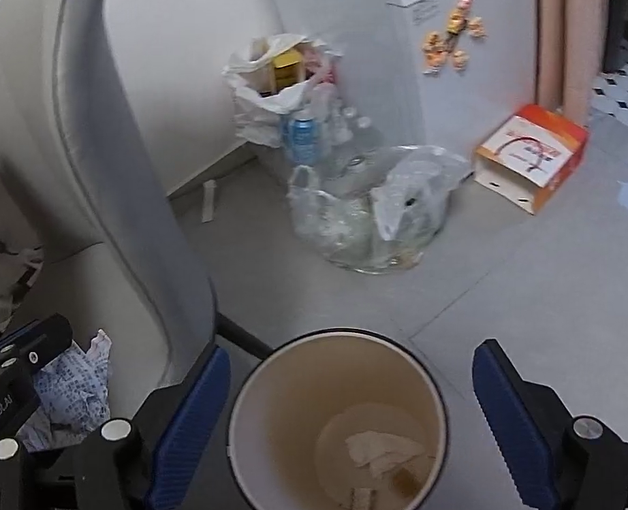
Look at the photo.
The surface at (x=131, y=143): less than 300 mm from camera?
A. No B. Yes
A. No
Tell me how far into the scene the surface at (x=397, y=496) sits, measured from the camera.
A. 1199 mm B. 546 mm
B. 546 mm
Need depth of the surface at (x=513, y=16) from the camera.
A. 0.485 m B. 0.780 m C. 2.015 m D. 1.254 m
B. 0.780 m
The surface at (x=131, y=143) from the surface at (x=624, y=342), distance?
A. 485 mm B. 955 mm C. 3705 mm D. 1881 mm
B. 955 mm
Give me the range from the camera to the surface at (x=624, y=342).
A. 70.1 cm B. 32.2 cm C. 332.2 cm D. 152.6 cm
A. 70.1 cm
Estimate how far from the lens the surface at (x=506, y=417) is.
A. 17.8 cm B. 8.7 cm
B. 8.7 cm
